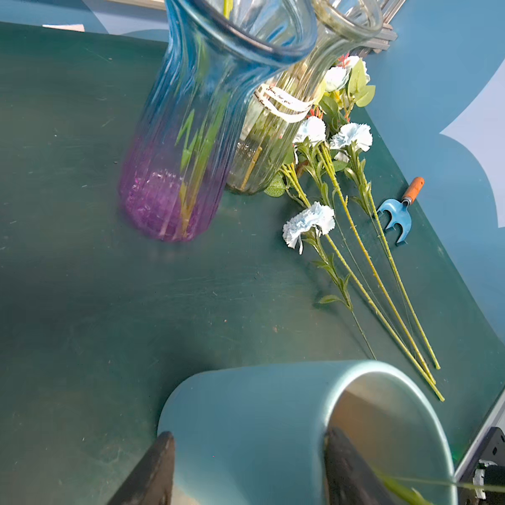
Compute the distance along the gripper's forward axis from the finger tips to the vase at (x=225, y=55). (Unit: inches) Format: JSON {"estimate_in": 5.2}
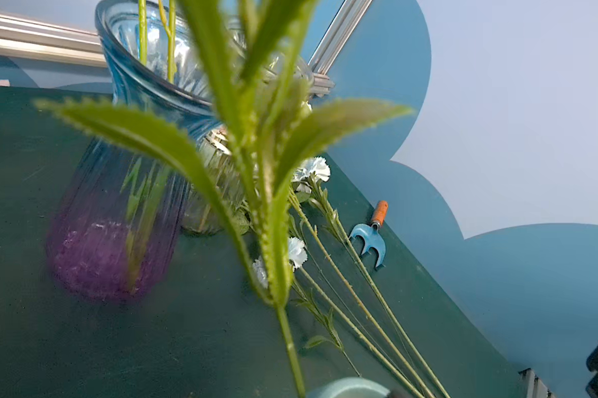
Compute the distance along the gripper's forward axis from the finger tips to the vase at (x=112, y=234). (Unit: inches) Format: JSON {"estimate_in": 6.2}
